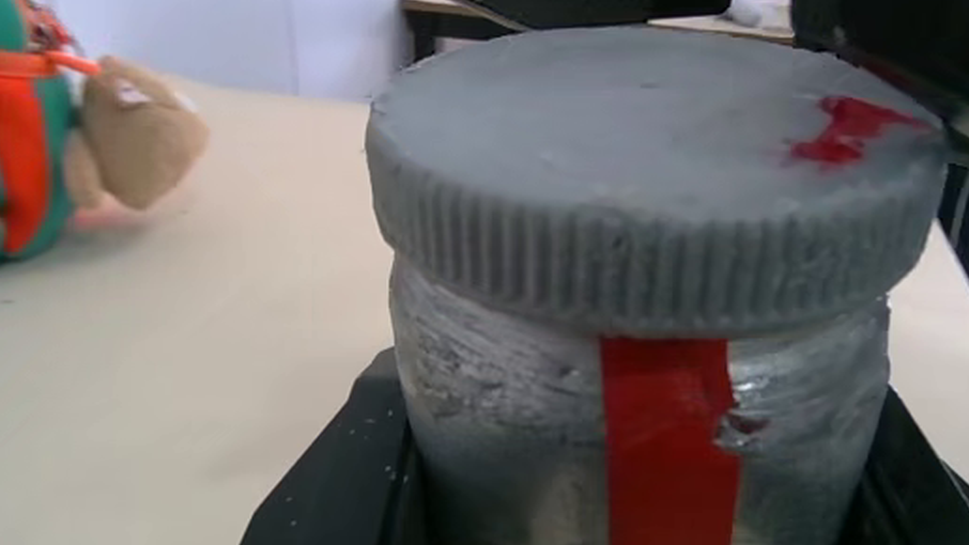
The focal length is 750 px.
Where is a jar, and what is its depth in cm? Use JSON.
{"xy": [650, 519], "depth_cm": 5.9}
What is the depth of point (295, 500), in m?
0.06
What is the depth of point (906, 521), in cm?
6.2
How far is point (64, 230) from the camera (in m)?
0.50
